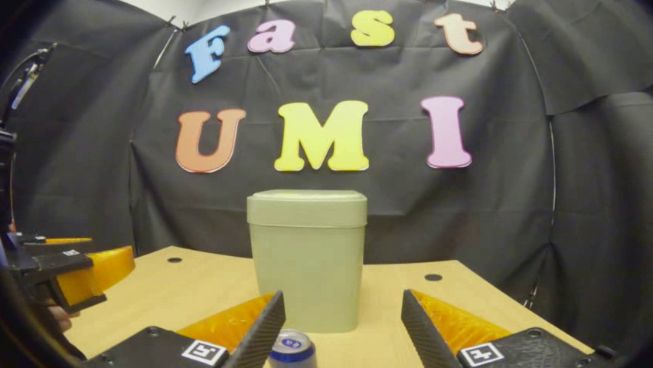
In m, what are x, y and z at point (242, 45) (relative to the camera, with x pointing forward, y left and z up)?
(0.958, 0.429, 0.762)

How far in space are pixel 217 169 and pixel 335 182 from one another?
473 millimetres

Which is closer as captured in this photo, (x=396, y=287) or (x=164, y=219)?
(x=396, y=287)

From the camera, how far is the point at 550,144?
650mm

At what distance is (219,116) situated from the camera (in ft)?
3.068

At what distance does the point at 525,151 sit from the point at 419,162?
44.7 cm

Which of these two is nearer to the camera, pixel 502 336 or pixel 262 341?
pixel 502 336

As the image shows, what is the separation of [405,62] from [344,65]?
0.839ft

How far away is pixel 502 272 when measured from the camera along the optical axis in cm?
70.5

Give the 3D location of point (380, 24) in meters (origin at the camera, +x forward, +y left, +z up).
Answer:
(0.871, -0.223, 0.830)

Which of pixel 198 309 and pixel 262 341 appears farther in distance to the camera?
pixel 198 309

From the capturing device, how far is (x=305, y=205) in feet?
1.235

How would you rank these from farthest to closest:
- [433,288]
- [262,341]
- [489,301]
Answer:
[433,288], [489,301], [262,341]

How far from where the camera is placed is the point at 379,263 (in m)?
0.836

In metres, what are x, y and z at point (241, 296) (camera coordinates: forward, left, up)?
(0.544, 0.227, -0.326)

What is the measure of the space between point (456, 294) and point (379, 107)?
0.766 m

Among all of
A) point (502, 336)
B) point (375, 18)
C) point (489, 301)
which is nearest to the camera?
point (502, 336)

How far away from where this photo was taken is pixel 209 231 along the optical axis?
2.910 ft

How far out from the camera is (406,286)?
0.604 metres

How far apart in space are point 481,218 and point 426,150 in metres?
0.350

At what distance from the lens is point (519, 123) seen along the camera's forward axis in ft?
2.289

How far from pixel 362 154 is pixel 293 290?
620mm

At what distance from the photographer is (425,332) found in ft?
0.307
